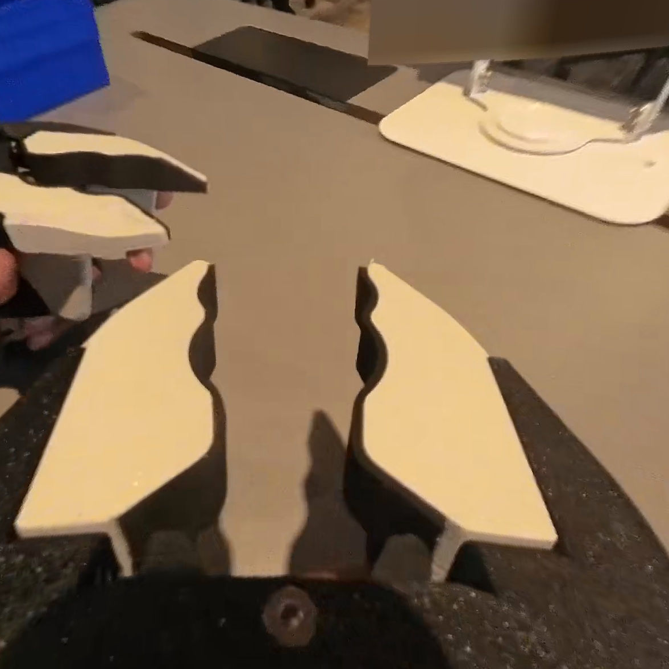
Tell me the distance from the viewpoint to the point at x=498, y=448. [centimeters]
7.6

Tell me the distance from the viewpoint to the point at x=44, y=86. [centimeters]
42.5

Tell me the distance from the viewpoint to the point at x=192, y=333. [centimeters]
9.3

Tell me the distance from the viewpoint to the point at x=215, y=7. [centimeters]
63.1

